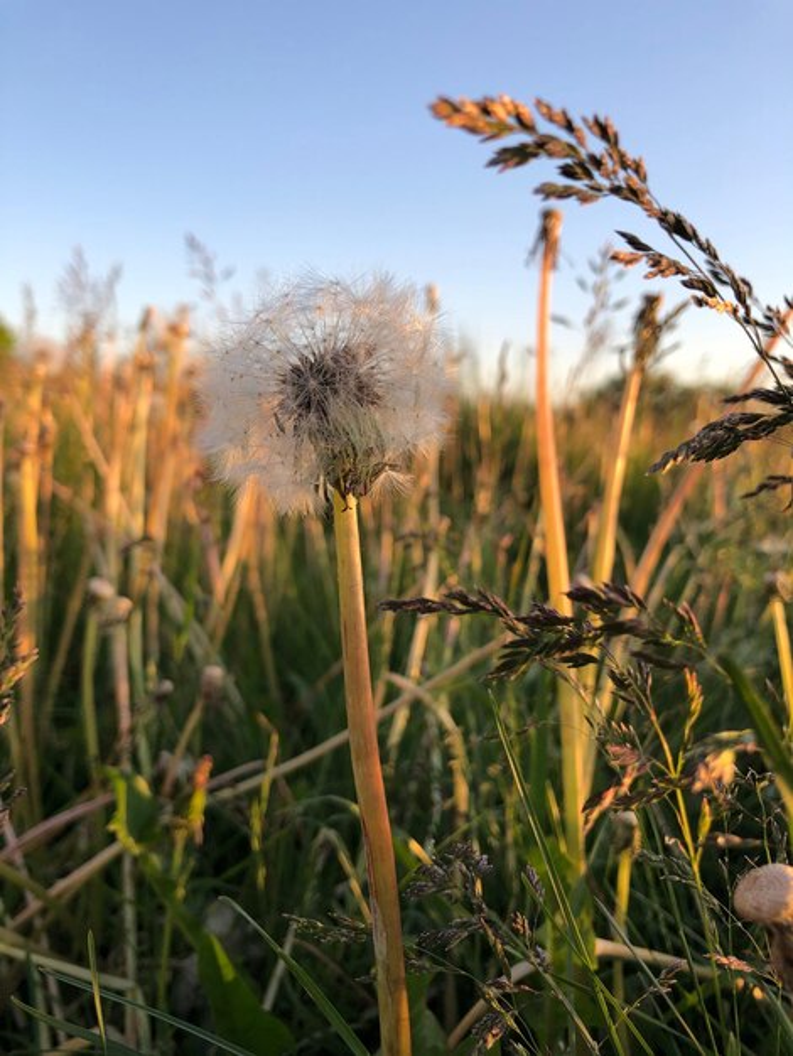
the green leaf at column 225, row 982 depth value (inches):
11.8
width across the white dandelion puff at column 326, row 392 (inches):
1.8
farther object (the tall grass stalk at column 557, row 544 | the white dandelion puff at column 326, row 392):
tall grass stalk
